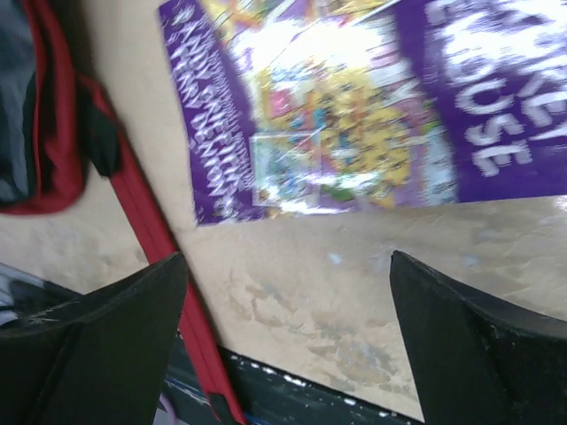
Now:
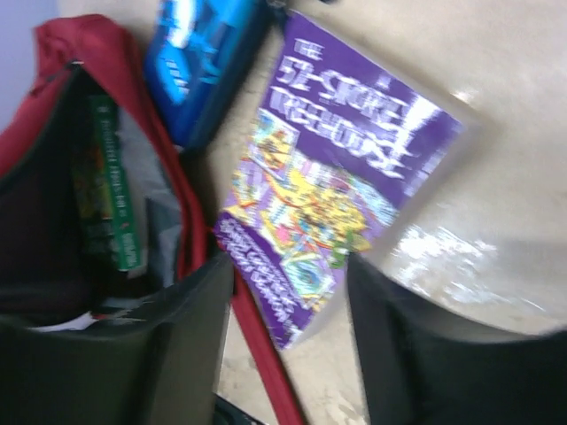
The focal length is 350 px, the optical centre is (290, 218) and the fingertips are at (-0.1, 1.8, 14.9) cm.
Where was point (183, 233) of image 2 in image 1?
[38, 78]
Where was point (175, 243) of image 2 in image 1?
[26, 94]
